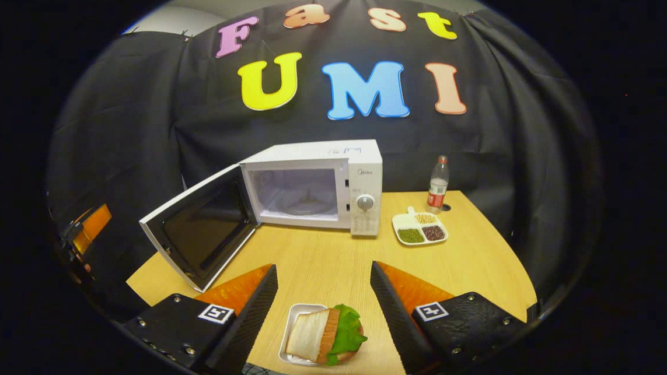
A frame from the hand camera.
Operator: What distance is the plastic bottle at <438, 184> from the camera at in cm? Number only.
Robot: 55.3
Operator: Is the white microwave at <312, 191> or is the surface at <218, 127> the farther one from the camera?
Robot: surface at <218, 127>
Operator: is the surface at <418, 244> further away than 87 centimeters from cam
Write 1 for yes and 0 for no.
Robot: 0
